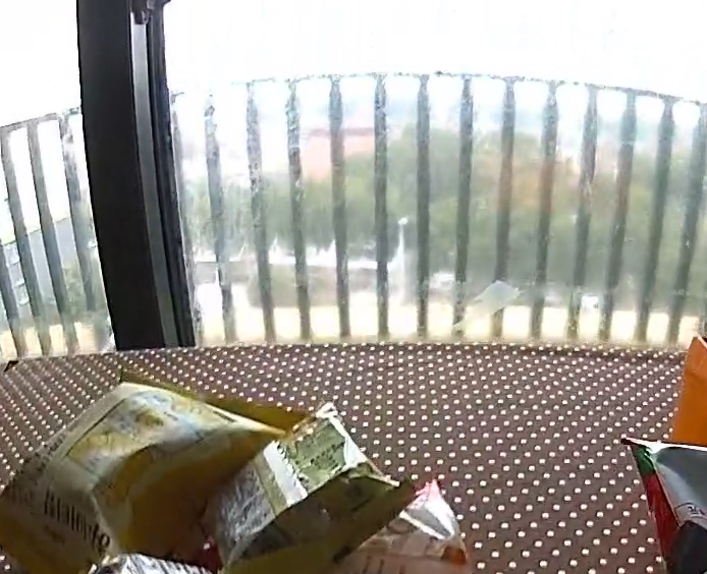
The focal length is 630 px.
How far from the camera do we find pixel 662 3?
618 millimetres

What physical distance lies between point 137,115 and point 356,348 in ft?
1.156

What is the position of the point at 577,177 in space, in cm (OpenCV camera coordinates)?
(25.3, -13.8, 70.2)

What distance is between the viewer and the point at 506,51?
660 millimetres

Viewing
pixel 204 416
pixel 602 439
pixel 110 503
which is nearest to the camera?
pixel 110 503

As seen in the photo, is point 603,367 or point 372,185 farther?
point 372,185

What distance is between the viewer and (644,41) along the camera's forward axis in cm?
63.6

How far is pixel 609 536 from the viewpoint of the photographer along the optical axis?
303 mm

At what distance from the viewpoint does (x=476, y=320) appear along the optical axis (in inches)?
30.40

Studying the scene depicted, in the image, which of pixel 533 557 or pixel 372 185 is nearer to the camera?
pixel 533 557

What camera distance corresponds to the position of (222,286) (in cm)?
77.6

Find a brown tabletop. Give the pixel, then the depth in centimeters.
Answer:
(511, 409), 44.1 centimeters

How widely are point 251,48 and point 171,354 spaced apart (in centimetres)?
35.5

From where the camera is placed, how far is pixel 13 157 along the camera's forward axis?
2.043m

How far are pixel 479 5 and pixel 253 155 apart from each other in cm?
30.2

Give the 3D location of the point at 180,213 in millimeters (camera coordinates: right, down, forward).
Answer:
(-206, -96, 742)

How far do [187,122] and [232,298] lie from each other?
0.227 metres

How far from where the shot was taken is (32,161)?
2045 millimetres
